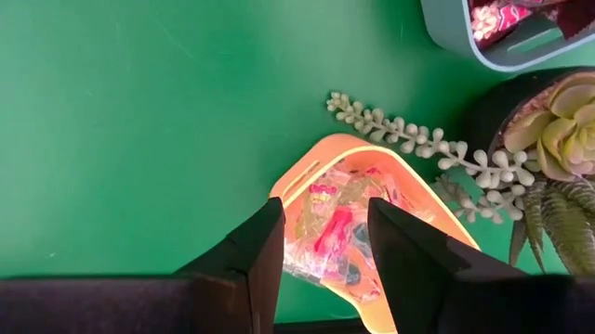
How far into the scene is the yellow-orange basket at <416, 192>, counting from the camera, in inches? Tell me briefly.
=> The camera sees the yellow-orange basket at <416, 192> at a depth of 7.5 inches.
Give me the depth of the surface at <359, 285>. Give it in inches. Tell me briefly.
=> The distance from the camera to the surface at <359, 285> is 9.7 inches.
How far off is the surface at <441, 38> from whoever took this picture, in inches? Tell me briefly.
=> From where the picture was taken, the surface at <441, 38> is about 7.3 inches away.
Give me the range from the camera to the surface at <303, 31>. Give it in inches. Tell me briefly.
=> Seen from the camera, the surface at <303, 31> lies at a depth of 7.6 inches.
